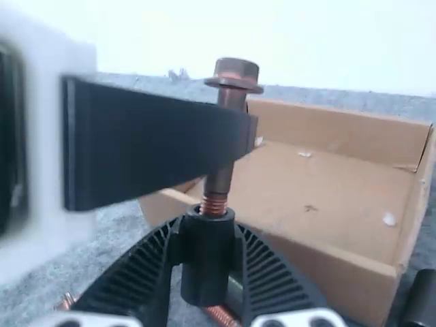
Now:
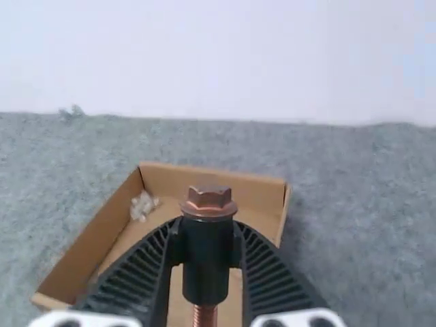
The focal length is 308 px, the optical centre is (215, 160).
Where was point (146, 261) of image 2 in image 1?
on the gripper
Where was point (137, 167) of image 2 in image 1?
[244, 104]
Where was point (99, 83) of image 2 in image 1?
[211, 42]
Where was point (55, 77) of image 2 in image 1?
[172, 35]
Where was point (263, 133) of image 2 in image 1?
[386, 102]
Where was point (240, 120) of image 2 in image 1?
[357, 90]
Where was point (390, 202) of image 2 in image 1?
out of view
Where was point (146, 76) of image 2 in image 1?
[261, 34]
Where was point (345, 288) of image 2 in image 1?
out of view
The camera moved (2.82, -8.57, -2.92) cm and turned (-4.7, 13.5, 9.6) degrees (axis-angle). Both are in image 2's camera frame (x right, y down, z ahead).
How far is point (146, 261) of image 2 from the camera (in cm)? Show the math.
Same point in image 1: it moves with the camera, so can't triangulate
Depth ≈ 9.4 cm
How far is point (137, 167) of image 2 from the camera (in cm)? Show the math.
Same point in image 1: (244, 104)
Lens distortion: small
Corrected for the turn = (244, 104) rotated by (4.7, -13.5, -9.6) degrees = (159, 79)
Shift in y = 79 - 167 = -88 px
Pixels from centre = 79 - 160 = -81 px
Depth = (focal length × move down - pixels from centre × move ahead) / shift = (308 × (-8.57) - (-81) × (-2.92)) / (-88) = (-2639.56 - 236.52) / (-88) = -2876.08 / (-88) = 32.7 cm
